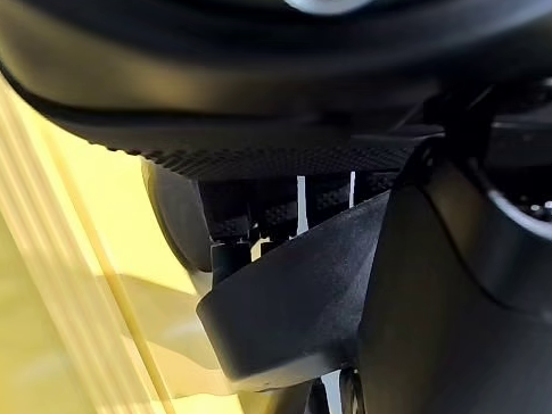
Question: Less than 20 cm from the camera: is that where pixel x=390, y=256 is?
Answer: yes

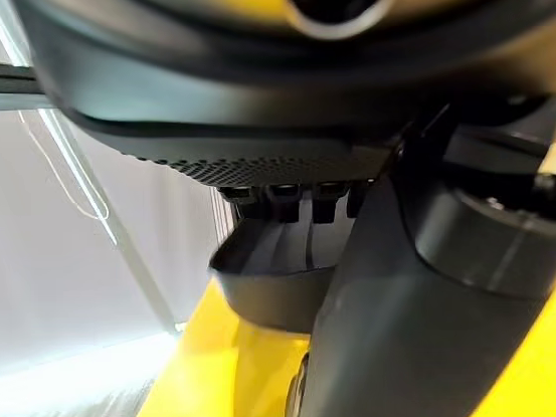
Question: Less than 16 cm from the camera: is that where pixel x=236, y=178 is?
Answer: yes

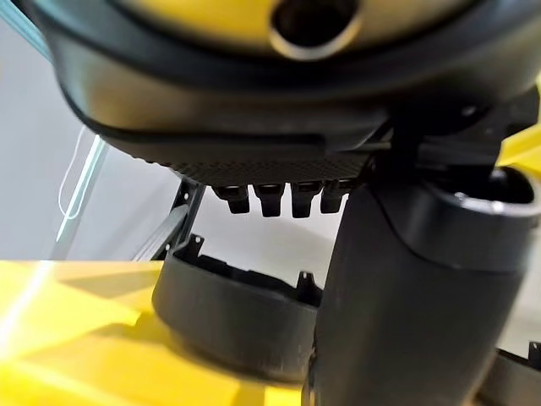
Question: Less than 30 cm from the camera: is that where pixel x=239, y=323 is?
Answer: yes

